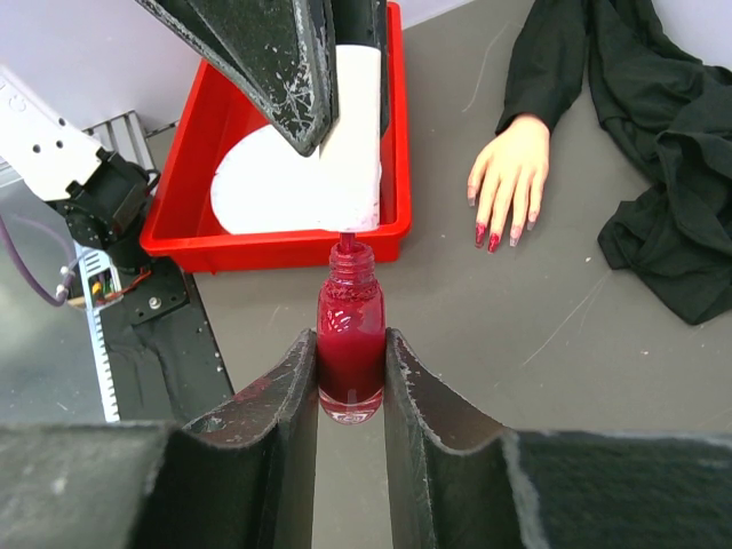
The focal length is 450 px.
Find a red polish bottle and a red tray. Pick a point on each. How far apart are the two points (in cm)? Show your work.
Red polish bottle: pixel (351, 325), depth: about 11.8 cm
Red tray: pixel (178, 212), depth: about 53.8 cm
Difference in the image plane: about 24.0 cm
Depth difference = 53.8 - 11.8 = 42.0 cm
Distance = sqrt(difference in the image plane^2 + depth difference^2) = sqrt(24.0^2 + 42.0^2) = 48.4 cm
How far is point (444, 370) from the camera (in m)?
0.45
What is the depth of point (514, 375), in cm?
43.4
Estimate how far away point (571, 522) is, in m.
0.03
